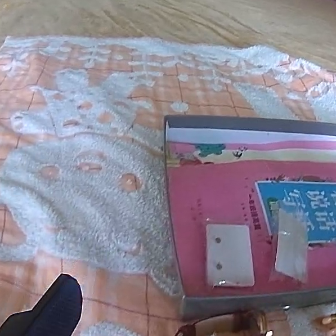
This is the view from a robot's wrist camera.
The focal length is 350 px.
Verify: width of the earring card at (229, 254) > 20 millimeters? yep
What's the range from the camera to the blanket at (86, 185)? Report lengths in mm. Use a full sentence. In camera coordinates, the blanket at (86, 185) has a depth of 339 millimeters.
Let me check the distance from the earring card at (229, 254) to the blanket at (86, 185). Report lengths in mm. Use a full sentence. The earring card at (229, 254) and the blanket at (86, 185) sit about 163 millimeters from each other.
